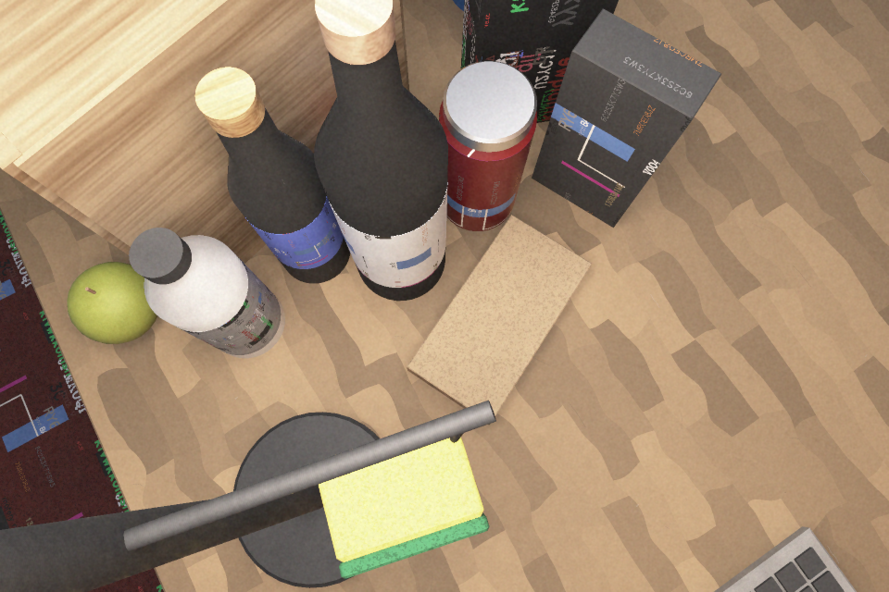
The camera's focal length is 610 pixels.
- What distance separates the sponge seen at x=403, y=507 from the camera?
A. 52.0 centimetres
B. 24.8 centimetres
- B.
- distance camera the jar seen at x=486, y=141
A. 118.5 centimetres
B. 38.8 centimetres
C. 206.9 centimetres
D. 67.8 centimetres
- B.
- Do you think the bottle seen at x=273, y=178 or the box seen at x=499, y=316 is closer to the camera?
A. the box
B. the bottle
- B.
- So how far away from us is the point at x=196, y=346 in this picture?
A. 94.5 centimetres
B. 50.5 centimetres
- B.
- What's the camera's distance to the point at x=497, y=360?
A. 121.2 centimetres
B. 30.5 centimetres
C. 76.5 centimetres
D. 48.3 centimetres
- D.
